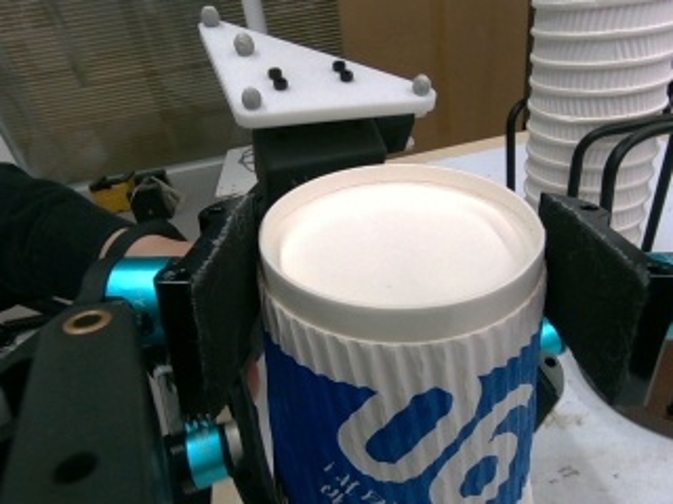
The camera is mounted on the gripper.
Is the camera more than 5 metres away from the spot at (87,112)? Nope
So how far away from us is the spot at (238,57) in this picture in meters? Looks like 0.149 metres.
Next: the spot at (396,425) or the spot at (486,95), which is closer to the camera? The spot at (396,425), it seems.
Compute the norm of the vector from the spot at (631,229) to the spot at (238,57). I need it in meters. ~0.262 metres
